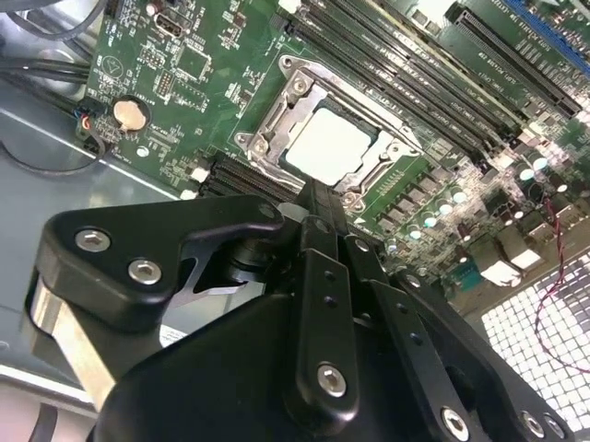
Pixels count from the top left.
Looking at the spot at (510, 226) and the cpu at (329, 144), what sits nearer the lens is the cpu at (329, 144).
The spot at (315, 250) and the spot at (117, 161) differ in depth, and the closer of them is the spot at (315, 250).
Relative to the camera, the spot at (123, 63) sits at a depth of 0.213m.
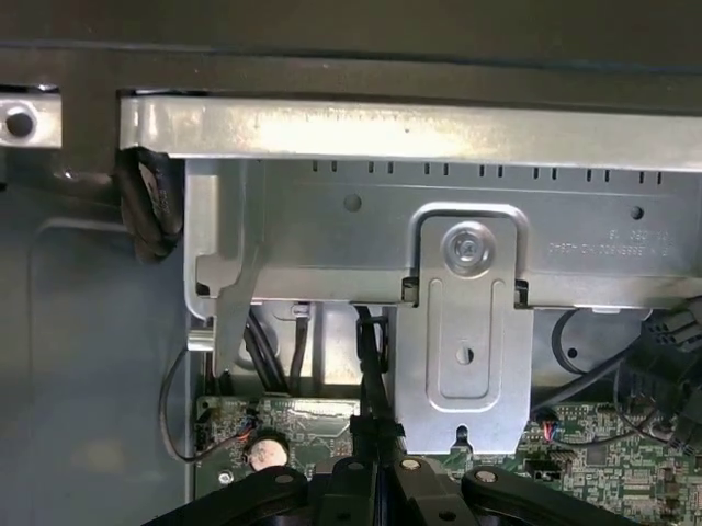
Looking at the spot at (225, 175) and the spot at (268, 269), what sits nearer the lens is the spot at (225, 175).
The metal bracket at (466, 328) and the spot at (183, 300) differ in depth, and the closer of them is the metal bracket at (466, 328).
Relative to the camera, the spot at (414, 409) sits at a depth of 0.153m.
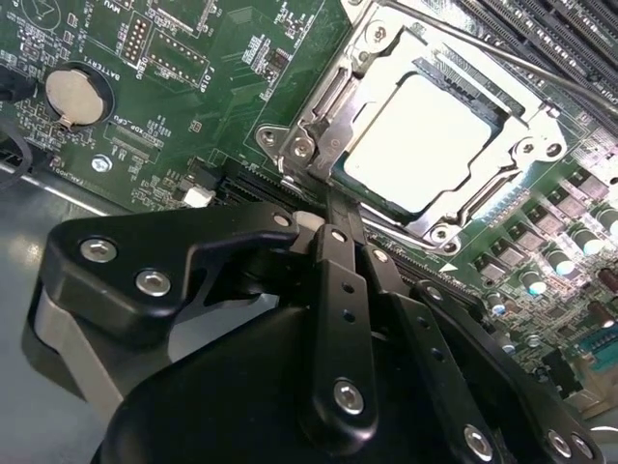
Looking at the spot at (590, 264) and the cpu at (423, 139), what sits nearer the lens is the cpu at (423, 139).
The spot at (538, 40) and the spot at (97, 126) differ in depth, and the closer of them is the spot at (538, 40).
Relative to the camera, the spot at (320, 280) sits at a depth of 0.091m.
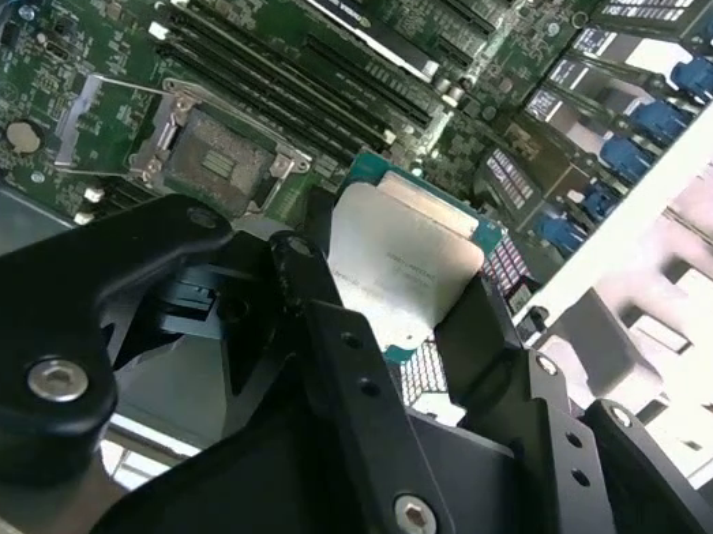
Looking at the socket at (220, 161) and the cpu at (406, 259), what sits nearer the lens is the cpu.
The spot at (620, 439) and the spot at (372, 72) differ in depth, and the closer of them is the spot at (620, 439).
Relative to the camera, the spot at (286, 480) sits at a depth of 0.068m.
